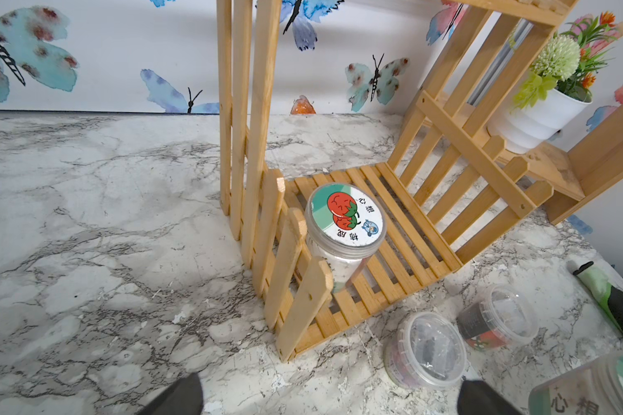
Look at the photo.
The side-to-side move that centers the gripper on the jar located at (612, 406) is 21 cm to the right.
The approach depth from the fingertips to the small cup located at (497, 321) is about 18 cm.
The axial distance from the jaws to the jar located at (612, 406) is 7 cm.
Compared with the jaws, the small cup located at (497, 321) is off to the right.
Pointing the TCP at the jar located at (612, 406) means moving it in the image down.
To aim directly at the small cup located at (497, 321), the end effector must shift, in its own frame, down.
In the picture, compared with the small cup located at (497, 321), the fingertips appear lower.
